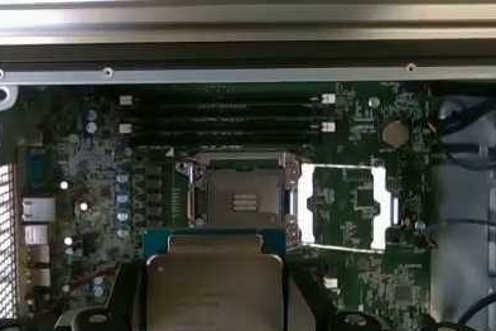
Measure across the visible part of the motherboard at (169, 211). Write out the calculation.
Physical size: about 30.4 cm
Opposite edges: (23, 213), (431, 209)
Apparent size = sqrt((431 - 23)^2 + (213 - 209)^2) = 408 px
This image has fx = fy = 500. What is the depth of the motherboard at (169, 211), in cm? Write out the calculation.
Distance = focal length * physical size / apparent size = 500 * 30.4 / 408 = 37.3 cm
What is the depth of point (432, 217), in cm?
38.1
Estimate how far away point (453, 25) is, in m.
0.390
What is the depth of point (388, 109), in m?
0.375
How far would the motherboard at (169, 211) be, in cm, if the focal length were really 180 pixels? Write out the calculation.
Distance = focal length * physical size / apparent size = 180 * 30.4 / 408 = 13.4 cm
